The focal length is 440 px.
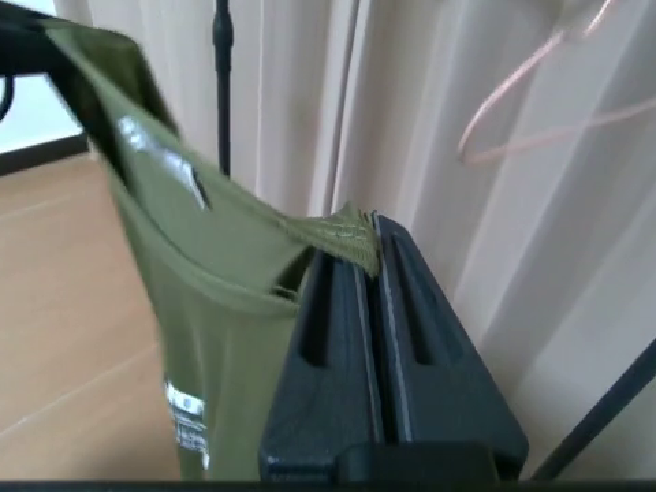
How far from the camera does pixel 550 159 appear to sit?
0.619 m

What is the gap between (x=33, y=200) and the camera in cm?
154.1

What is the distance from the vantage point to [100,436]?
987mm

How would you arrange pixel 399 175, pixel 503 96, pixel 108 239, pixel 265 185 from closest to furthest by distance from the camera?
pixel 503 96
pixel 399 175
pixel 265 185
pixel 108 239

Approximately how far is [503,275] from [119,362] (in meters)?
0.931

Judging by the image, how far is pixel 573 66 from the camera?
0.535 meters

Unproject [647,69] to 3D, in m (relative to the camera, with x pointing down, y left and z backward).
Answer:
(-0.203, -0.366, -0.502)

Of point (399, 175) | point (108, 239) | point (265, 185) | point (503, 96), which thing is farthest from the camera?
point (108, 239)

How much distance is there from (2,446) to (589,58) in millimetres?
1286

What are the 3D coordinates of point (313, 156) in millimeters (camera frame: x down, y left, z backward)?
(-180, 28, -899)

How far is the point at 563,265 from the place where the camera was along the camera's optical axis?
694mm

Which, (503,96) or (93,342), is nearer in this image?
(503,96)

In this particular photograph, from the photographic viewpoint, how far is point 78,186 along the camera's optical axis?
5.253ft

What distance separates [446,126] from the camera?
0.695 m

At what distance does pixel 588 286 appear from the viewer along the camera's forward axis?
684 mm

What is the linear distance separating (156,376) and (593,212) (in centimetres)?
100.7

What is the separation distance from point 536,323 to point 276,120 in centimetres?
63.2

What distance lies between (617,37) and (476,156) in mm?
228

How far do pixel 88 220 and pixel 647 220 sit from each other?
1518 mm

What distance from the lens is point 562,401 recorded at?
82.6cm

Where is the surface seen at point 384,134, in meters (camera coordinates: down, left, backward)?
(-0.192, -0.099, -0.770)

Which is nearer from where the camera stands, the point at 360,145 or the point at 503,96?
the point at 503,96

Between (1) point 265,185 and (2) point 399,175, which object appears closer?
(2) point 399,175
